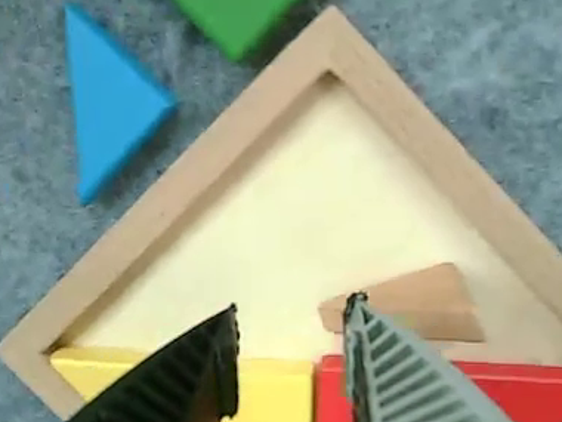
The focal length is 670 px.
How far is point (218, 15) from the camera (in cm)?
15.0
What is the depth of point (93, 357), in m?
0.174
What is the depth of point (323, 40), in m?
0.149
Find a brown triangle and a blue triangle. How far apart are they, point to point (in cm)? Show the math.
Brown triangle: pixel (428, 298), depth ≈ 16.2 cm
Blue triangle: pixel (119, 101), depth ≈ 15.8 cm
Offset in the image plane ≈ 8.7 cm
Depth offset = 16.2 − 15.8 = 0.4 cm
Total distance = √(offset in the image plane² + depth offset²) = √(8.7² + 0.4²) = 8.7 cm
